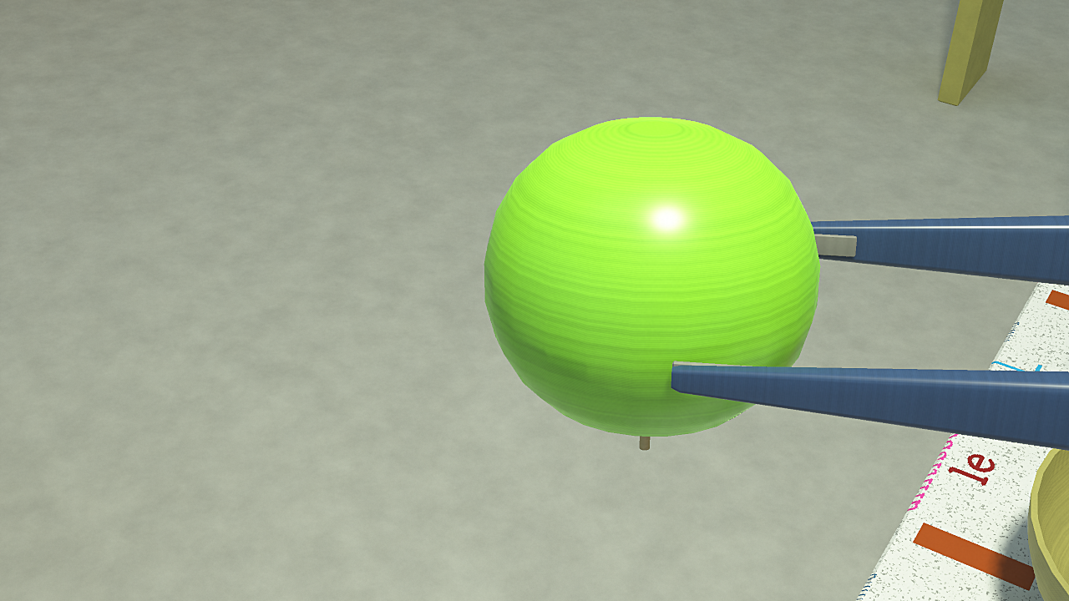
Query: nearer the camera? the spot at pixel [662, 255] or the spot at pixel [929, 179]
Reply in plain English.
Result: Going with the spot at pixel [662, 255].
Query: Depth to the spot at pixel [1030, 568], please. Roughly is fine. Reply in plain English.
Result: Roughly 69 cm.
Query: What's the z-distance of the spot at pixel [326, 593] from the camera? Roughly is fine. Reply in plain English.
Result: 173 cm.
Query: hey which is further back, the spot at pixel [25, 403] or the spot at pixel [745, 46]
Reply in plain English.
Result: the spot at pixel [745, 46]
